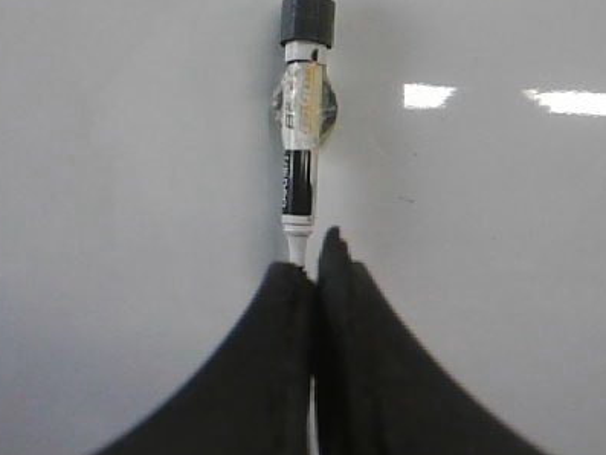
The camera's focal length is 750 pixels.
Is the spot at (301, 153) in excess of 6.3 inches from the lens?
yes
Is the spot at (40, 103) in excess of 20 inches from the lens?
no
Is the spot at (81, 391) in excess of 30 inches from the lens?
no
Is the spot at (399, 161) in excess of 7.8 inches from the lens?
yes
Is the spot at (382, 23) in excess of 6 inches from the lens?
yes
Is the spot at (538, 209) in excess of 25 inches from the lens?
no
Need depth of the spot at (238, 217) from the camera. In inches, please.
13.9
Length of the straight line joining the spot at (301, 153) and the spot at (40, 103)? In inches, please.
5.1
